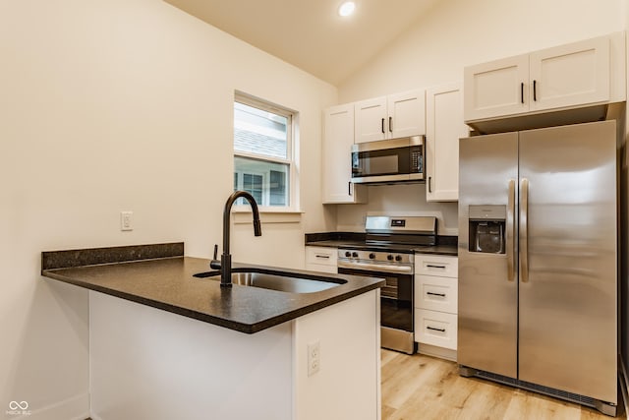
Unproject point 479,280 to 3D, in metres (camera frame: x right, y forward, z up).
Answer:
(1.16, 2.63, -0.50)

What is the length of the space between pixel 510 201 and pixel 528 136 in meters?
0.44

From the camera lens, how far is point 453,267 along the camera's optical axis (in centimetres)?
289

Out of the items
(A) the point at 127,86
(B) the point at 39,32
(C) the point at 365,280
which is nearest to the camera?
(C) the point at 365,280

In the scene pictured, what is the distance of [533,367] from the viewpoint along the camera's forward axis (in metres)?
2.42

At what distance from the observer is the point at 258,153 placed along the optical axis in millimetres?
3344

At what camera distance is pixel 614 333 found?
2.18m

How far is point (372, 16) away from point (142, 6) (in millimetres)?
1945

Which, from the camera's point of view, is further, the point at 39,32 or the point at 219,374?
the point at 39,32

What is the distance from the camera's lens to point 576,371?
2285mm

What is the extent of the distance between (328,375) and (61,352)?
162 centimetres

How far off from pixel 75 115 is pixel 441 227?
9.75 feet

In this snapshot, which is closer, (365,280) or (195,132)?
(365,280)

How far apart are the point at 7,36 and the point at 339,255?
8.89 feet

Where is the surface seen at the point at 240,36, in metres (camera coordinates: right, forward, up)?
(-0.60, 3.04, 1.40)

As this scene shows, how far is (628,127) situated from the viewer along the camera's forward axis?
2295 mm

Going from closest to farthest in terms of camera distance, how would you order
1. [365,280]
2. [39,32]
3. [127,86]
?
1. [365,280]
2. [39,32]
3. [127,86]

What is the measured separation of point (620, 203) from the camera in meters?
2.52

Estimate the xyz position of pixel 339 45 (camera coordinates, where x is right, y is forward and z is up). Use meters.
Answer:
(0.24, 3.57, 1.57)

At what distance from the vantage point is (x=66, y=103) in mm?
2045

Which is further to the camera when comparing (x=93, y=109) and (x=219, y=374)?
(x=93, y=109)

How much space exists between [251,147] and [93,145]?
4.41ft

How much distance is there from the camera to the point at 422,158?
10.7 feet
